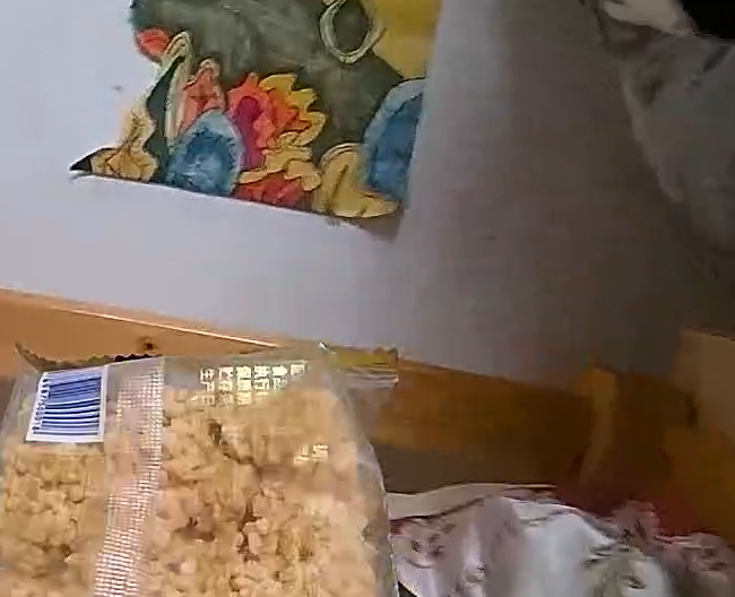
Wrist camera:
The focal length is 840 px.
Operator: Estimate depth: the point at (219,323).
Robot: around 60.0 cm
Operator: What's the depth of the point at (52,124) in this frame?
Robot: around 56.9 cm
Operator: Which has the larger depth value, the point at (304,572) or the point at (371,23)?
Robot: the point at (371,23)
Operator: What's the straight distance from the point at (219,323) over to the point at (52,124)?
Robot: around 18.9 cm
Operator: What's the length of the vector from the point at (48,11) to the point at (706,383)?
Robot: around 53.8 cm
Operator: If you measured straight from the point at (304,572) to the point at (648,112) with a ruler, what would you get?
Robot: around 46.5 cm
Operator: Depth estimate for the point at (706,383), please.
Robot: around 56.9 cm
